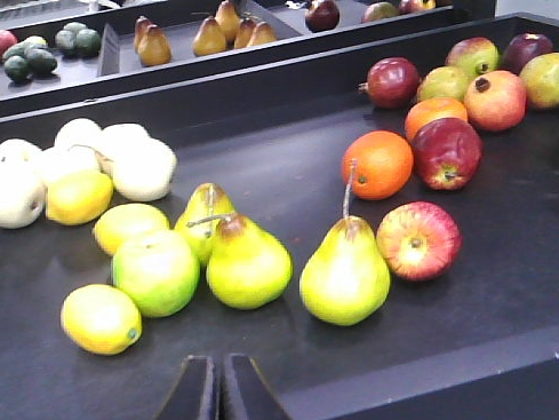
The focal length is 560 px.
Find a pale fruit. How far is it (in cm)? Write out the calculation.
Location: (100, 317)
Edges: (61, 319), (141, 319)
Apparent span = 141 - 61 = 80 px
True span: about 7.3 cm
Depth = focal length * true span / apparent span = 560 * 7.3 / 80 = 51.1 cm
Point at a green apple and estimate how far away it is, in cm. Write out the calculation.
Location: (156, 268)
Edges: (128, 239), (188, 302)
Apparent span = sqrt((188 - 128)^2 + (302 - 239)^2) = 87 px
True span: about 8.3 cm
Depth = focal length * true span / apparent span = 560 * 8.3 / 87 = 53.4 cm
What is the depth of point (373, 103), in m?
0.90
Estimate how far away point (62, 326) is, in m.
0.55
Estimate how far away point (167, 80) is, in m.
1.03
